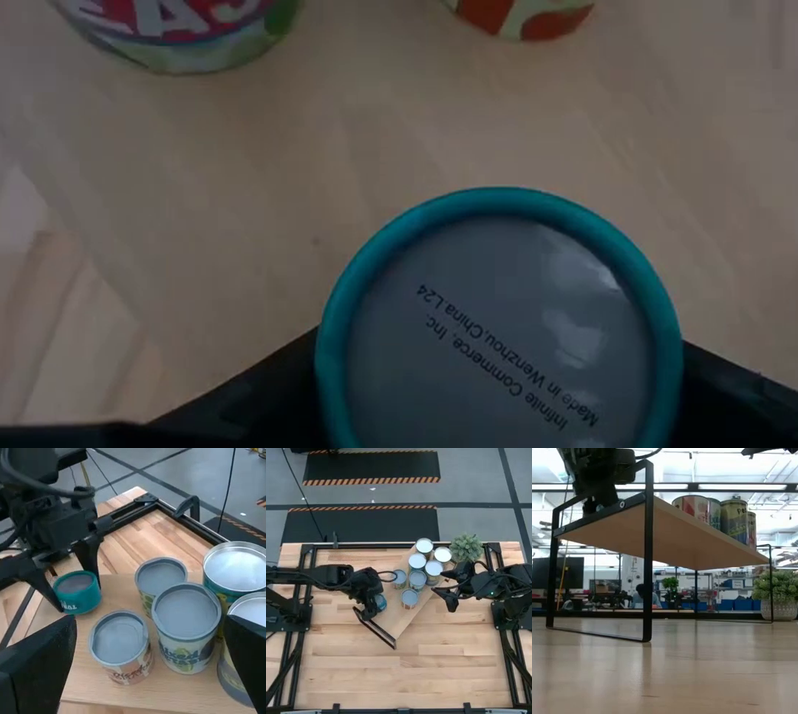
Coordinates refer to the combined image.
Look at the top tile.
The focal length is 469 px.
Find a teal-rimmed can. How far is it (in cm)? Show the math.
Location: (499, 353)
Opposite edges: (314, 352), (682, 352)
Span in pixels = 682 - 314 = 368 px
Real span ≈ 6.2 cm
Depth = focal length · real span / span in pixels = 469 · 6.2 / 368 = 7.9 cm
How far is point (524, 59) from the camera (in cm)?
13.0
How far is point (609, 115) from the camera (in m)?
0.134
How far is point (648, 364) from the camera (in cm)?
8.0
